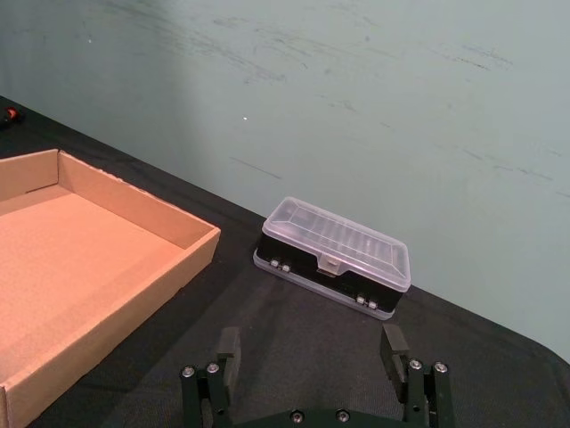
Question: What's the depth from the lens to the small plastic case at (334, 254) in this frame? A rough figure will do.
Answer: The depth is 14 inches.

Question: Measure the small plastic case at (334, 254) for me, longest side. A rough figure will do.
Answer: It measures roughly 6 inches.

